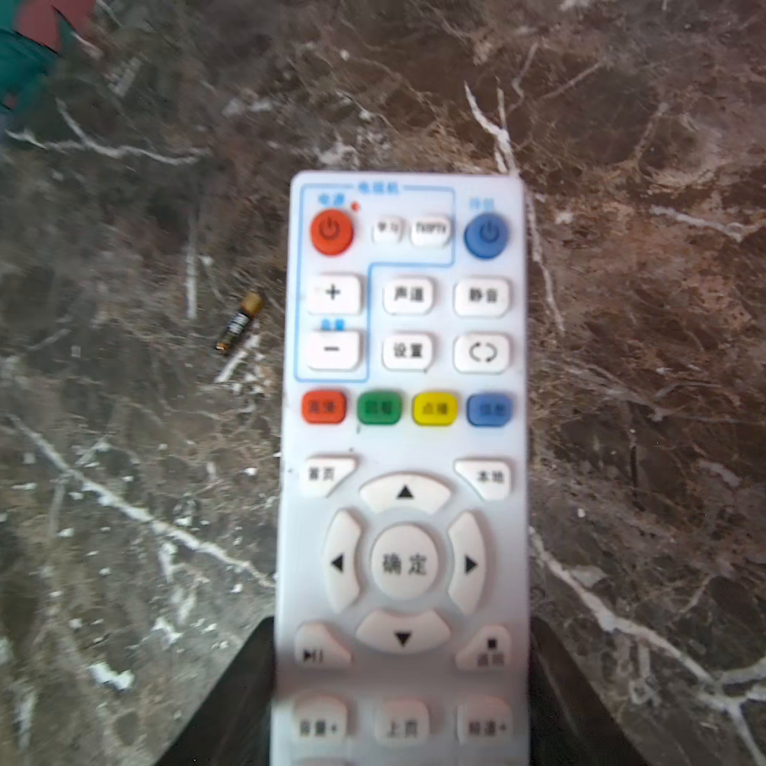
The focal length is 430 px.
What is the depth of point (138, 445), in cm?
28.5
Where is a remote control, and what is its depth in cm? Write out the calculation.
Location: (404, 576)
Edge pixels: (281, 468), (526, 468)
Size in pixels = 526 - 281 = 245 px
True size ≈ 4.6 cm
Depth = focal length · true size / size in pixels = 430 · 4.6 / 245 = 8.1 cm
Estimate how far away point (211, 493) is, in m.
0.258
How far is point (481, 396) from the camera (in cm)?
8.1
